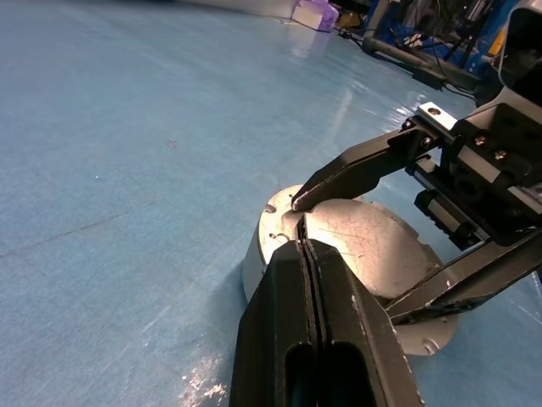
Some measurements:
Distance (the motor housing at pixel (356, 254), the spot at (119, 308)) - 10 cm.
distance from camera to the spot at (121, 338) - 12 cm.
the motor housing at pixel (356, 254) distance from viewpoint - 13 cm.
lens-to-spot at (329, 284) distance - 7 cm.
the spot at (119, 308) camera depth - 13 cm.
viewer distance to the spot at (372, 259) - 13 cm.
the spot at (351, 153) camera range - 15 cm.
